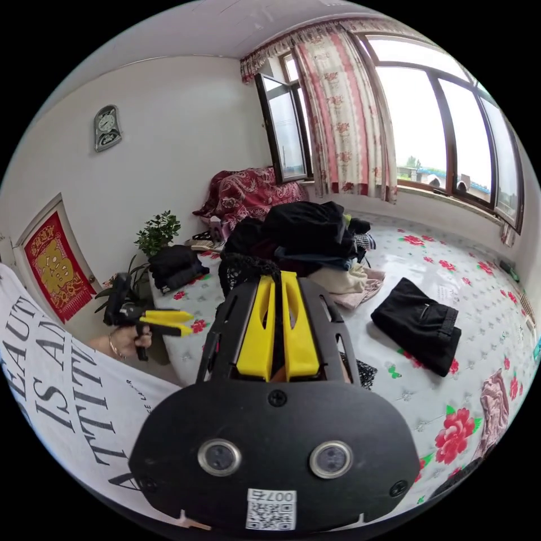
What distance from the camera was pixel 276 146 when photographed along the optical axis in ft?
4.889

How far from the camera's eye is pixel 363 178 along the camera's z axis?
53.95 inches

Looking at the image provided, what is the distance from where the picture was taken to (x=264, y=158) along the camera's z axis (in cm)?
200.7

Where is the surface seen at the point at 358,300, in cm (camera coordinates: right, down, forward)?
(37.9, 10.6, 60.6)

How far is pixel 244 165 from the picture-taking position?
6.076ft

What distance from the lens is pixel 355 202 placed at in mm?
1611

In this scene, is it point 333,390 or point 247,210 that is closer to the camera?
point 333,390

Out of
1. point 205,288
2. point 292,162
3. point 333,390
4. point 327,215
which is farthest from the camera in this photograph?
point 292,162

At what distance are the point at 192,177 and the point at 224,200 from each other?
0.562 m

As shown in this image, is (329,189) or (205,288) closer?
(205,288)

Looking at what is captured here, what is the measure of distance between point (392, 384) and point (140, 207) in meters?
2.212

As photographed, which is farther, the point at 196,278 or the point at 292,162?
the point at 292,162

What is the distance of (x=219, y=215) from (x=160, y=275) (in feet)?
3.213

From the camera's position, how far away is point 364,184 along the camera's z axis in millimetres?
1392

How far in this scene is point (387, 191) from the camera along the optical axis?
1.250m

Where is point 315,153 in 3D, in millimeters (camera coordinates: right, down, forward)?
(560, -1513, 1554)

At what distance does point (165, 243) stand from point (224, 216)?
2.165ft

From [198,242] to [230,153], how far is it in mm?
1296

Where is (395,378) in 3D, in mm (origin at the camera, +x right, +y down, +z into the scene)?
(399, 328, 338)

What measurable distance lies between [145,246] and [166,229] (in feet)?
0.748

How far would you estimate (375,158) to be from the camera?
114.2cm

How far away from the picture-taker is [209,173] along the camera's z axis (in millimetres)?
1609

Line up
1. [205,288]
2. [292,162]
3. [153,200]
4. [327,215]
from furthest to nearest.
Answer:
1. [292,162]
2. [153,200]
3. [205,288]
4. [327,215]
